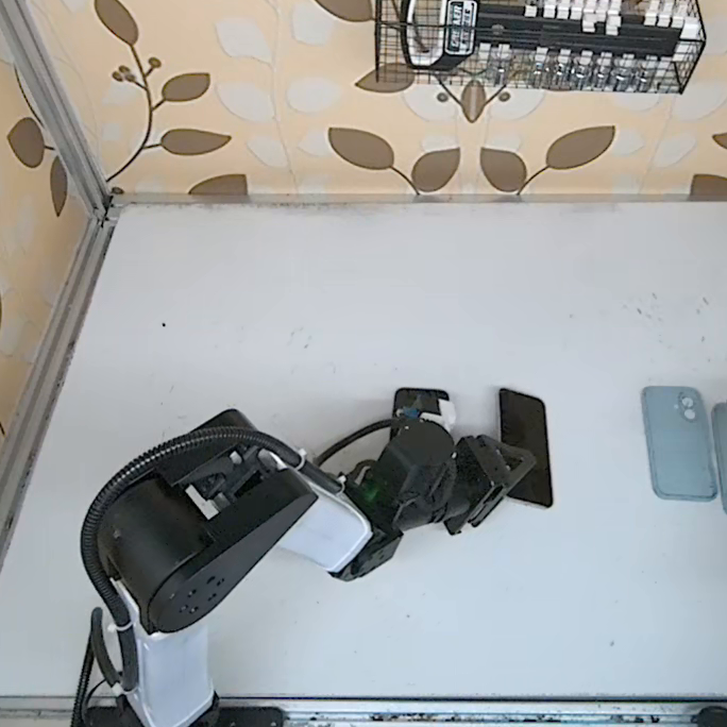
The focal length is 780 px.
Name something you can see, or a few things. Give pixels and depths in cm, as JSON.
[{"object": "black tool with white bits", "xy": [559, 35], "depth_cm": 84.0}]
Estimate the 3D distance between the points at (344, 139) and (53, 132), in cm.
42.3
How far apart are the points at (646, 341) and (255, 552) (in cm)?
70.2
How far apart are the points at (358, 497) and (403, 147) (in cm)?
58.8
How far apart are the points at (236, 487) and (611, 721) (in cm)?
49.1
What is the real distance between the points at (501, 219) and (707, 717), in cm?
70.1
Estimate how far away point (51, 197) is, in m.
1.15
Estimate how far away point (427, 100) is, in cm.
112.6
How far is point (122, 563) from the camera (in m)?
0.50
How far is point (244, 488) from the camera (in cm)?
55.9
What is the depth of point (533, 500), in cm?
88.9
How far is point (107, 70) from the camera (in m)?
1.09
